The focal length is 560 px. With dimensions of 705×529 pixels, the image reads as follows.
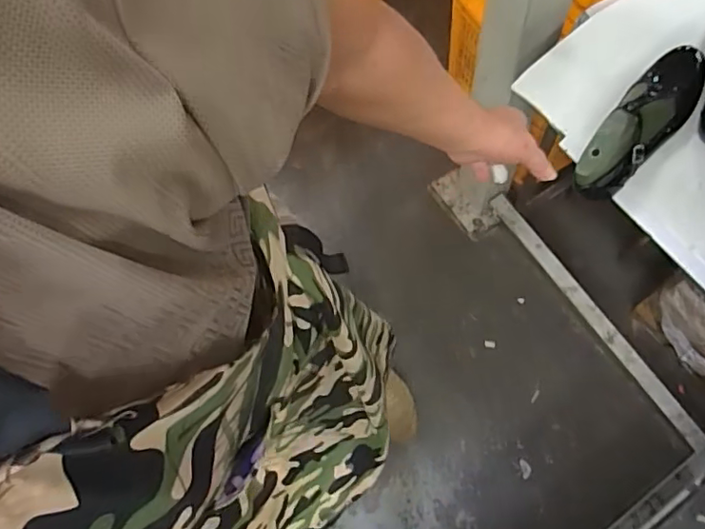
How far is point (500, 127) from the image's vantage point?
22.93 inches

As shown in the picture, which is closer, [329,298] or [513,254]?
[329,298]

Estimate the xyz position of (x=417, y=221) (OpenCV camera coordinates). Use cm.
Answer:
(17.7, -11.7, 151.1)

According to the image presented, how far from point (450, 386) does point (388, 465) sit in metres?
0.235

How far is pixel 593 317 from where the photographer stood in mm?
1312

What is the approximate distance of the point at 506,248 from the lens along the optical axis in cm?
142.1

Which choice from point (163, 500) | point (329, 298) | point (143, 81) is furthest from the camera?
point (329, 298)

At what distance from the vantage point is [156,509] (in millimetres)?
269

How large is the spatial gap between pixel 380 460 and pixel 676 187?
586mm

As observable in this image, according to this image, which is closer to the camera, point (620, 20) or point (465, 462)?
point (620, 20)

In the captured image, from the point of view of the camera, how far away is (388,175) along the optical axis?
1535mm

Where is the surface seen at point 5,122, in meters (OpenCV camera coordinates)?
(-0.082, -0.034, 0.142)

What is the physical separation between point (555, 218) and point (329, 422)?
87.6 centimetres

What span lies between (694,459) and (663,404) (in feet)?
0.516

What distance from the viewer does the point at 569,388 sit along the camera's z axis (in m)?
1.292

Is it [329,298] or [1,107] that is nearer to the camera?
[1,107]

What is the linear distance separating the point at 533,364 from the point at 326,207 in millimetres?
672

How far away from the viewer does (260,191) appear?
1.468 feet

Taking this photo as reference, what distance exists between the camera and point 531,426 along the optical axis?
127.7cm

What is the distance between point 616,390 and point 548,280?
0.303 meters

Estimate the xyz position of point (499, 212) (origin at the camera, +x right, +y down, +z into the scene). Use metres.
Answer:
(0.381, -0.133, 1.422)

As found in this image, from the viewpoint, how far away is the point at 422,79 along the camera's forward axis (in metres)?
0.429

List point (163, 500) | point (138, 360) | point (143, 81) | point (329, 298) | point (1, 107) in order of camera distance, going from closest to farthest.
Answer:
1. point (1, 107)
2. point (143, 81)
3. point (138, 360)
4. point (163, 500)
5. point (329, 298)
